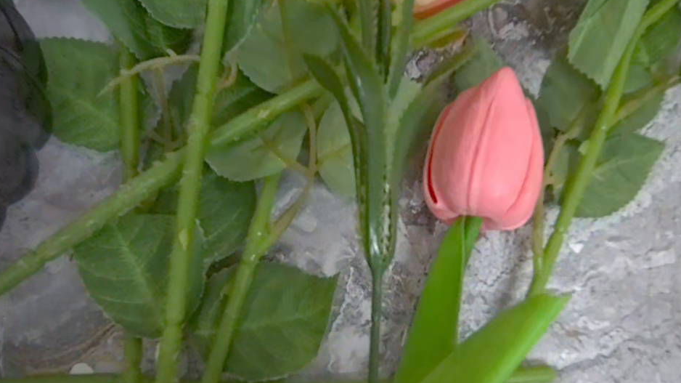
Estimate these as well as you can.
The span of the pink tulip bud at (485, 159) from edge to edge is 3.3 cm.
